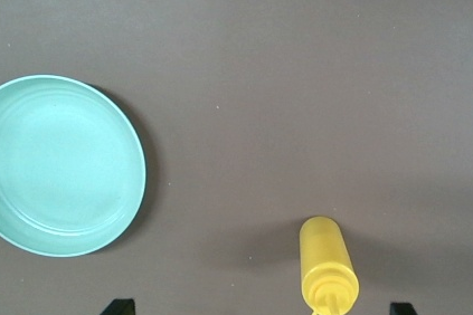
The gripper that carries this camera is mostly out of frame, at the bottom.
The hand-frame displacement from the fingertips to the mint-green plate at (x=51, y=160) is 257 millimetres left, 16 millimetres up and 322 millimetres forward.
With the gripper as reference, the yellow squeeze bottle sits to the right.
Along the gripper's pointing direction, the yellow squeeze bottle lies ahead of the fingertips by 186 millimetres.
